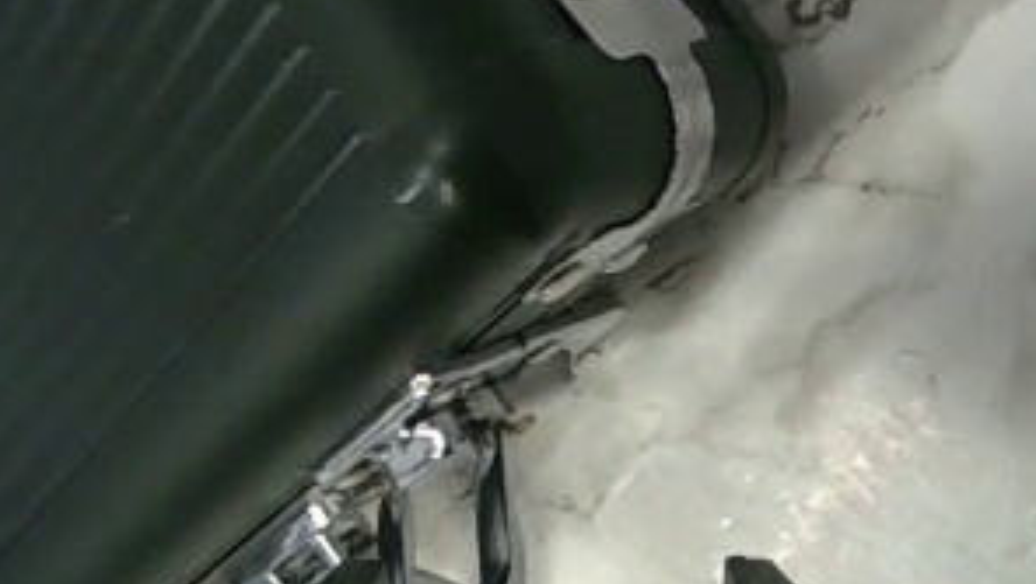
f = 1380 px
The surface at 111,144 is sixty-three millimetres above the table.
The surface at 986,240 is zero millimetres above the table.
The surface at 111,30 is sixty-three millimetres above the table.
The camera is one hundred fifty-eight millimetres above the table.
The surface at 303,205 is sixty-three millimetres above the table.
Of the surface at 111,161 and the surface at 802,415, the surface at 111,161 is higher.
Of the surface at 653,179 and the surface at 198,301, the surface at 653,179 is lower.
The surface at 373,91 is sixty-three millimetres above the table.
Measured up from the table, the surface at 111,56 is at sixty-three millimetres.
